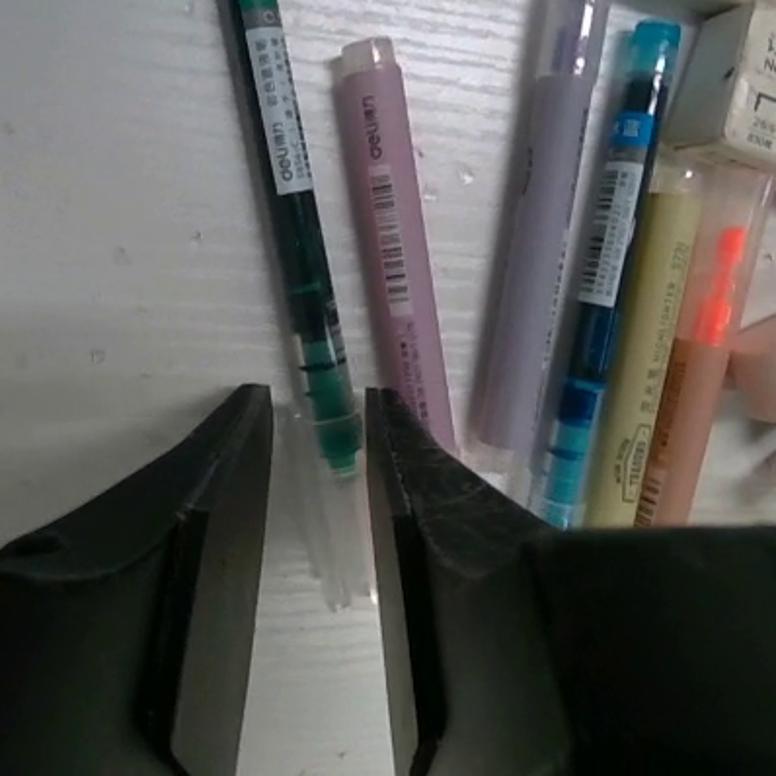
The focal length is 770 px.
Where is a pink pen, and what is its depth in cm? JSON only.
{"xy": [394, 240], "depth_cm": 14.9}
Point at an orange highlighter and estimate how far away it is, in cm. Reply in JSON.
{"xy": [698, 348], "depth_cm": 16.3}
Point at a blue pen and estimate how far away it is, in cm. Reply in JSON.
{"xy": [605, 260], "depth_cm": 15.7}
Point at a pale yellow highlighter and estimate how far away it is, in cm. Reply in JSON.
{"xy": [646, 357], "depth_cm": 16.1}
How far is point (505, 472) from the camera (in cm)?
16.3
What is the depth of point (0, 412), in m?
0.14
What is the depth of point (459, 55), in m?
0.15
